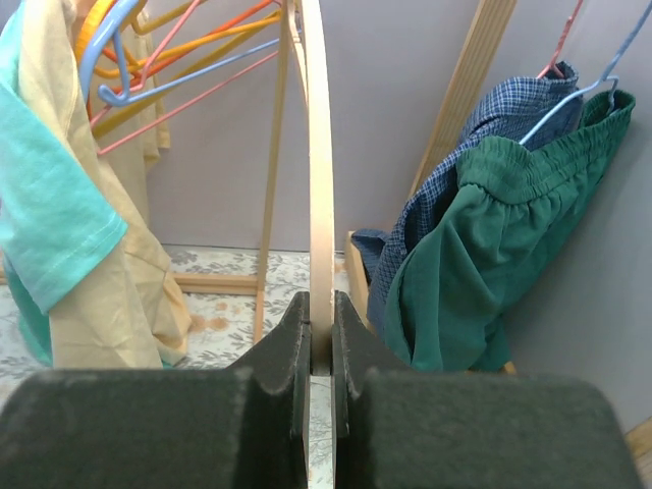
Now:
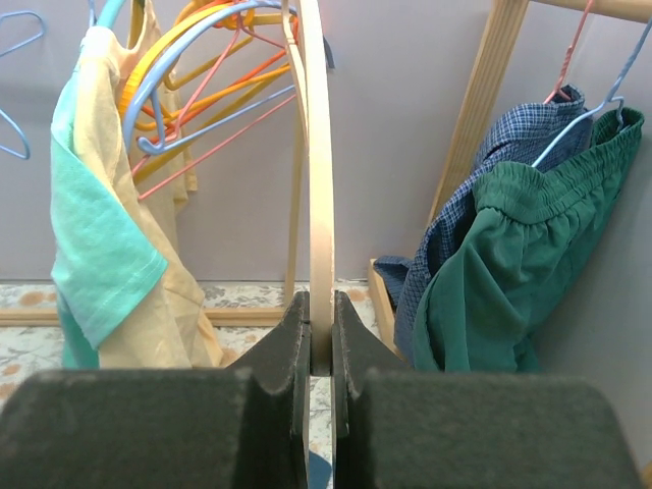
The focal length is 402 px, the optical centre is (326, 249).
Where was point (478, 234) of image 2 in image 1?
[458, 212]
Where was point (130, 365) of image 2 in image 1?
[87, 332]
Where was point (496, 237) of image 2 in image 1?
[476, 216]
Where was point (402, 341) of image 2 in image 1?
[374, 316]
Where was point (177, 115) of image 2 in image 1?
[144, 63]
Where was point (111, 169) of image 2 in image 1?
[65, 119]
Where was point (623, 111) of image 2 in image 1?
[616, 93]
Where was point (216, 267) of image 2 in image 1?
[189, 231]
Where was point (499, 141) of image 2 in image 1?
[488, 115]
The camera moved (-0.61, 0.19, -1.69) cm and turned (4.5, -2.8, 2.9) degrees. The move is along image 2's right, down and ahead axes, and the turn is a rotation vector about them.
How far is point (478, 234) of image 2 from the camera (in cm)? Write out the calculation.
Same point in image 1: (458, 212)
Lens distortion: small
Without the rotation = (458, 212) rotated by (-4.5, 2.8, -2.9) degrees = (478, 236)
Parallax in y = 236 - 234 = 2 px, too small to triangulate
Estimated depth ≈ 33.5 cm
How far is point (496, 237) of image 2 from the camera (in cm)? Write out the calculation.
Same point in image 1: (476, 216)
Lens distortion: small
Without the rotation = (476, 216) rotated by (-4.5, 2.8, -2.9) degrees = (497, 239)
Parallax in y = 239 - 237 = 2 px, too small to triangulate
Estimated depth ≈ 34.6 cm
